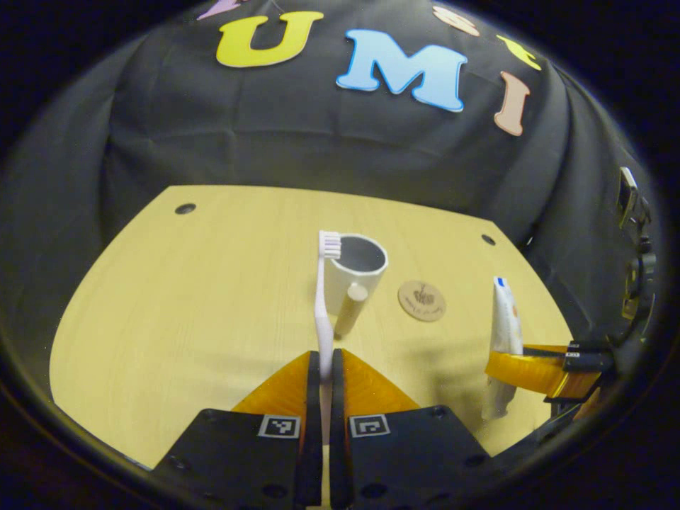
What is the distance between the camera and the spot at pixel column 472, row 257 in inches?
20.5 inches
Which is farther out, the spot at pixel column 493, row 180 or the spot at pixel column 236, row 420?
The spot at pixel column 493, row 180
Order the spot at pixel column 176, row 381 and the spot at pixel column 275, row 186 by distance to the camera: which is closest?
The spot at pixel column 176, row 381
